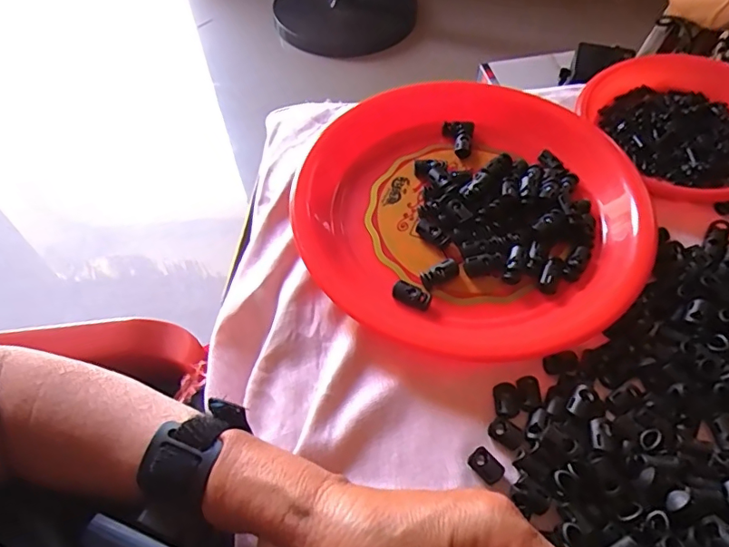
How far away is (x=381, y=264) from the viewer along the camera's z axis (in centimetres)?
36.9

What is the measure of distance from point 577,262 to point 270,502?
0.857 ft

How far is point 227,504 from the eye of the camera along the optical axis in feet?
0.77

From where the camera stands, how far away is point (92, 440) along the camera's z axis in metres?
0.26

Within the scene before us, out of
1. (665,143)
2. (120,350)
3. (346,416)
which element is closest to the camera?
(346,416)

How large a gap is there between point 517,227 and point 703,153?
177 mm

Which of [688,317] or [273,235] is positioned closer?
[688,317]

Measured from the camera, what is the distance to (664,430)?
0.30 meters

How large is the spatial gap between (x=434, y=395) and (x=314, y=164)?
8.05 inches

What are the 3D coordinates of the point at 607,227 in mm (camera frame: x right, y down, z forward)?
(181, -35, 379)

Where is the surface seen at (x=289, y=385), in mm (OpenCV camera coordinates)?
(-48, 72, 325)

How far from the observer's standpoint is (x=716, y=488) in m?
0.28

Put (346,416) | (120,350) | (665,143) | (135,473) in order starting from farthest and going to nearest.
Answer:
1. (665,143)
2. (120,350)
3. (346,416)
4. (135,473)

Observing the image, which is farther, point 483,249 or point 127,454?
point 483,249

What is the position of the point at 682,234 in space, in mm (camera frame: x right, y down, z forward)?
(233, -29, 374)

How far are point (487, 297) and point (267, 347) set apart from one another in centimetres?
15.7

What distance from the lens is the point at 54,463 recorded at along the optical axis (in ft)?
0.86

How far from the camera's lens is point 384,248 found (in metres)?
0.38

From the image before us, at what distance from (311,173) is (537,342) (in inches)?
8.32

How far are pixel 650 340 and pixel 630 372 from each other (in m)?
0.03

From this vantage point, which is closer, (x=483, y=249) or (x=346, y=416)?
(x=346, y=416)

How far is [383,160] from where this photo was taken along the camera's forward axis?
1.403 feet

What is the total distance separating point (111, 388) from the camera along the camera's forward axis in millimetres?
277
